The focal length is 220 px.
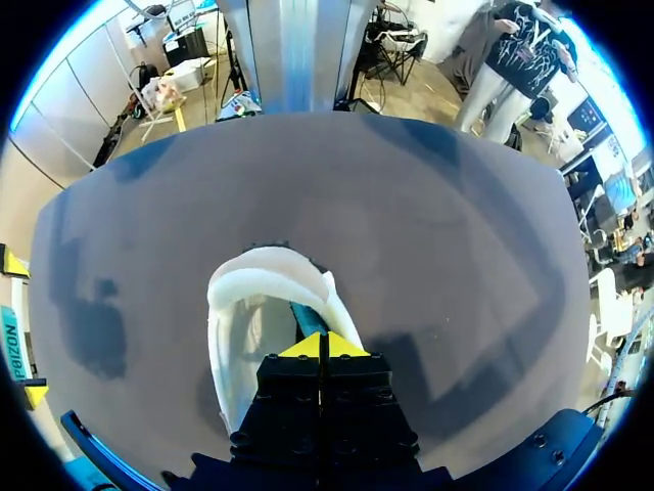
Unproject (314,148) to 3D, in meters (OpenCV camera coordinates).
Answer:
(-0.013, -0.120, 0.236)

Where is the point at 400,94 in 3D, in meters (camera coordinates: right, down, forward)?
(0.636, -1.327, 1.411)

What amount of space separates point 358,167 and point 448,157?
0.481ft

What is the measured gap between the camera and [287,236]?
0.675 feet

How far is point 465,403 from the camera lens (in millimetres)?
168

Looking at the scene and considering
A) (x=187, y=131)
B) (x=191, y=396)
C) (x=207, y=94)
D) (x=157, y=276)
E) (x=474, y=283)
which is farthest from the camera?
(x=207, y=94)

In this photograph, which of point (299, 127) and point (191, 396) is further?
point (299, 127)

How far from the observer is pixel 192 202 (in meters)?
0.208

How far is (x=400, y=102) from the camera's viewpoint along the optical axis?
1.371m

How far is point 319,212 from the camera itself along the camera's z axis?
8.47 inches

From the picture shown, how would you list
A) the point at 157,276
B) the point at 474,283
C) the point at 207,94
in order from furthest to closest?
the point at 207,94, the point at 474,283, the point at 157,276

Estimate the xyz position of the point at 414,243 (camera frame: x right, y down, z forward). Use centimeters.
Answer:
(9.4, -0.7, 21.4)

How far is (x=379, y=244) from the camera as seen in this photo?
0.211m

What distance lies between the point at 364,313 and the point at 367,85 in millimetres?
1900

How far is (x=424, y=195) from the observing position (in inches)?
9.13

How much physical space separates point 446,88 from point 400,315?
8.571 ft

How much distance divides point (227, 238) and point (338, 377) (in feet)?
0.589

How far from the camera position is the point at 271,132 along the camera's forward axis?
0.787 ft

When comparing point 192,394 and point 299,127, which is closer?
point 192,394

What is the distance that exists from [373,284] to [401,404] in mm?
131

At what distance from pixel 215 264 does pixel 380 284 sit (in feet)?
0.534

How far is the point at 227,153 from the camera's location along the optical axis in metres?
0.227

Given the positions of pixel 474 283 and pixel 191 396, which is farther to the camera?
pixel 474 283
